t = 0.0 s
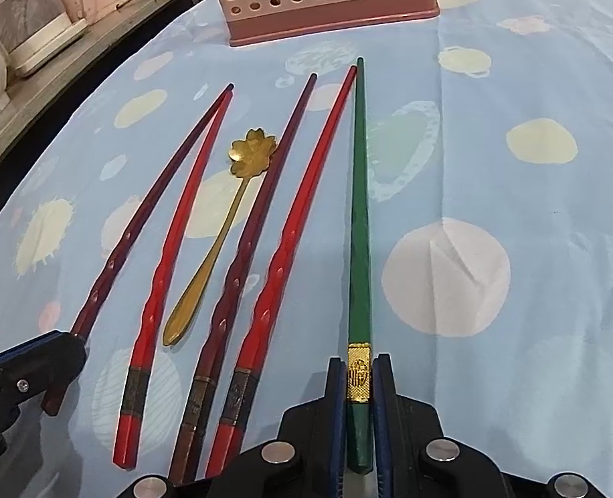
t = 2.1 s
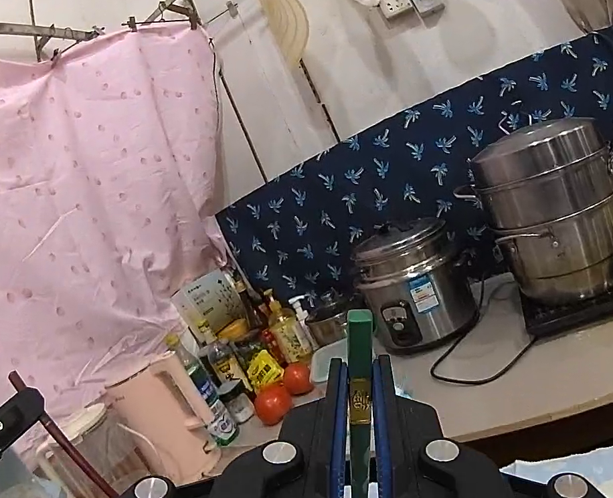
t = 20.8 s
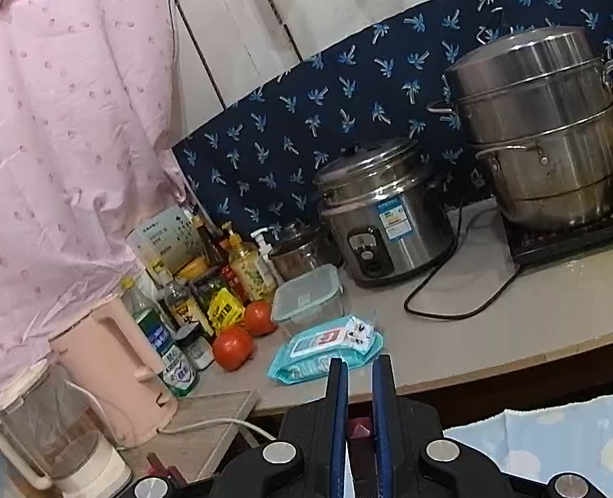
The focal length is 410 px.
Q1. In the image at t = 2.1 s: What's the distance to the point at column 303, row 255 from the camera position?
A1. It's 127.7cm away.

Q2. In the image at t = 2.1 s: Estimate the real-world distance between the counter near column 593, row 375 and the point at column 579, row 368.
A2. They're about 3.4cm apart.

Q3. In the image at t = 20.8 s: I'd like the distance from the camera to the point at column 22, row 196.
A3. The point at column 22, row 196 sits about 74.5cm away.

